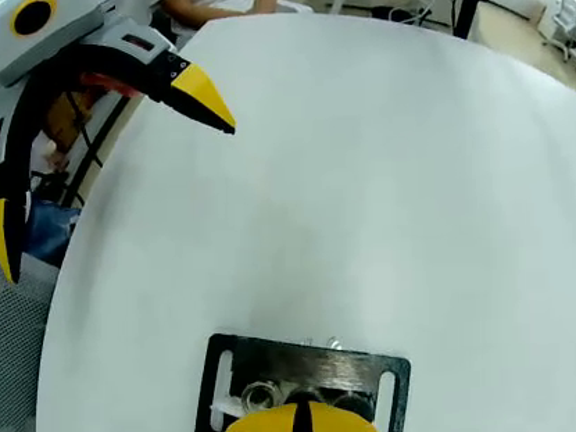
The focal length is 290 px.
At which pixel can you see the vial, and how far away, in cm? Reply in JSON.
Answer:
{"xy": [258, 399], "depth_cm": 12.8}

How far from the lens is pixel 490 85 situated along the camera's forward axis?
1.046 feet

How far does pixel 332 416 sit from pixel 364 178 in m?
0.195

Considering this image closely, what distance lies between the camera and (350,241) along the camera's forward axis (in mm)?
217

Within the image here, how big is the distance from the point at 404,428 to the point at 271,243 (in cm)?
16.6

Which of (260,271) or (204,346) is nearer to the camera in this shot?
(204,346)

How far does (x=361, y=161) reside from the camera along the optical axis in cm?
25.3

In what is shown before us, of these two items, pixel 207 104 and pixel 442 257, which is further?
pixel 442 257

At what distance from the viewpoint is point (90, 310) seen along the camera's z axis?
0.671ft

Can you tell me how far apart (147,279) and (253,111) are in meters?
0.195

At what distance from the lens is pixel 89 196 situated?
26.7cm

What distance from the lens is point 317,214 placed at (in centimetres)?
23.0

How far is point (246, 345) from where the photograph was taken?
0.475 feet

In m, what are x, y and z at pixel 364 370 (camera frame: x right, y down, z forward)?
(0.040, 0.078, 0.133)

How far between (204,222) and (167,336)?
0.095 m

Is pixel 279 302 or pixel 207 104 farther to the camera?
pixel 279 302

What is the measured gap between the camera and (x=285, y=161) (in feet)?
0.848

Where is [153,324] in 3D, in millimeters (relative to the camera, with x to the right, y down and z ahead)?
(-103, 78, 196)
